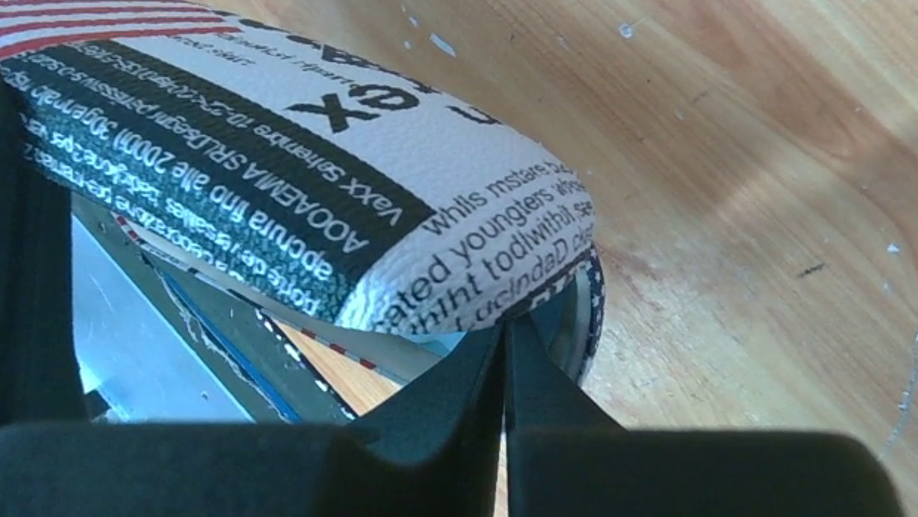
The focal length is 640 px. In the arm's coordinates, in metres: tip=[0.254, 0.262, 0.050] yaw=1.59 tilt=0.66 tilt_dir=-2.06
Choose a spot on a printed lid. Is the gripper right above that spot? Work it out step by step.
Printed lid: at (353, 200)
Spot straight below the gripper: (581, 249)
Gap right in the image ≈ 0.011 m, after correcting for the viewing angle (in raw pixels, the point is left of the landing spot)
Gap up in the image ≈ 0.057 m
Image right, in the arm's axes = (cos(yaw), sin(yaw)) = (cos(1.59), sin(1.59)) = (-0.019, 1.000)
Image up, in the arm's axes = (-sin(yaw), cos(yaw)) = (-1.000, -0.019)
Move = gap right × image right + gap up × image up = 0.011 × (-0.019, 1.000) + 0.057 × (-1.000, -0.019) = (-0.057, 0.010) m
New position = tip + move = (0.254, 0.262) + (-0.057, 0.010) = (0.197, 0.272) m
Distance to move = √((-0.057)² + 0.010²) = 0.058 m
Lined up (within 0.02 m)? 0.058 ≥ 0.02, so no
